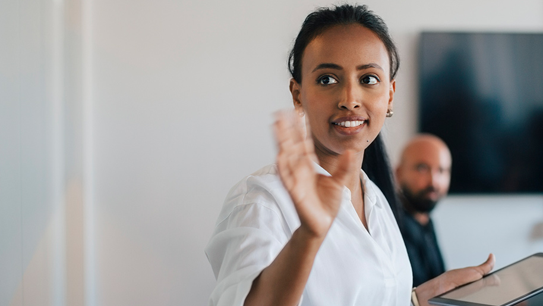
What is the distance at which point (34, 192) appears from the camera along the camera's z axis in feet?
6.88

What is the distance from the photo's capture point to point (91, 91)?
12.0ft

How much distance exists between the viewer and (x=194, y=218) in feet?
12.1

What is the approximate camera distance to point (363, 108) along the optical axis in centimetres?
105

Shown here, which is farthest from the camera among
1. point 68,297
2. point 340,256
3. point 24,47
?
point 68,297

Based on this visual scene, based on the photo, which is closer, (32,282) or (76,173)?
(32,282)

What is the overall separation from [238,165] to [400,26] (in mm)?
1115

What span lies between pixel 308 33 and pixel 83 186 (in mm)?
2731

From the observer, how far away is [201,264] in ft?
12.0

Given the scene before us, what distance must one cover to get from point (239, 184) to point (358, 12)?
33 cm

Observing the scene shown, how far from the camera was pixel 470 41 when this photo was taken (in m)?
3.75

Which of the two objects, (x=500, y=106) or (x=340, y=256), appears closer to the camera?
(x=340, y=256)

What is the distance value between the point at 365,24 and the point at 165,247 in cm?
273

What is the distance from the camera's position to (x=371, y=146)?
136 cm

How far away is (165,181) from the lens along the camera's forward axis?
12.1ft

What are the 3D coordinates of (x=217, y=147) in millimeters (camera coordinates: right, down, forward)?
(-277, -25, 3703)

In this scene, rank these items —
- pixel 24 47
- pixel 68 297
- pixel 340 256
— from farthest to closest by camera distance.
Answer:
pixel 68 297 > pixel 24 47 > pixel 340 256

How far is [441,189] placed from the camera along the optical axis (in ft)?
9.64

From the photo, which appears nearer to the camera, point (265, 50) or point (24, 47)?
point (24, 47)

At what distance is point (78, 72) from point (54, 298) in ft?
3.87

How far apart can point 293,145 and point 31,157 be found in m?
1.38

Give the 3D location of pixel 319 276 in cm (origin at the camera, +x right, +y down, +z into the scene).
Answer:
(7, 18, 105)

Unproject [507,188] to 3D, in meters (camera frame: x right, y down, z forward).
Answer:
(1.26, 0.19, 3.79)
